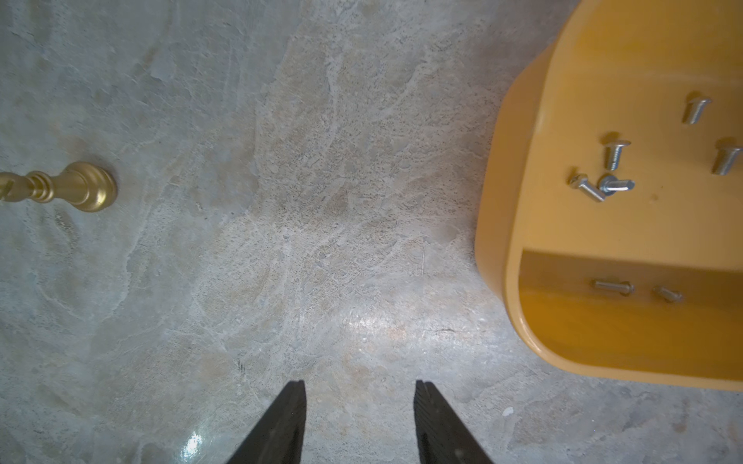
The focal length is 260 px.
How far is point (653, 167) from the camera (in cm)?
16.0
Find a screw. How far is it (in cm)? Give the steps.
Location: (579, 182)
Endpoints: (572, 177), (605, 195)
Apparent size = sqrt((605 - 572)^2 + (195 - 177)^2) = 38 px
Physical size: about 2.4 cm
Distance = focal length * physical size / apparent size = 260 * 2.4 / 38 = 16.4 cm
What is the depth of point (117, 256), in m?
0.179
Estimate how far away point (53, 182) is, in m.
0.142
